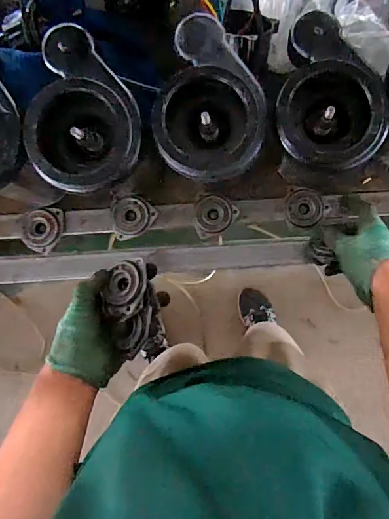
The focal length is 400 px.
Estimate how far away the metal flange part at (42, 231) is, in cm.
58.8
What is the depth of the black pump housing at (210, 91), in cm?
43.3
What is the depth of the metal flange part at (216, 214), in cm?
58.9
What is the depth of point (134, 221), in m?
0.582
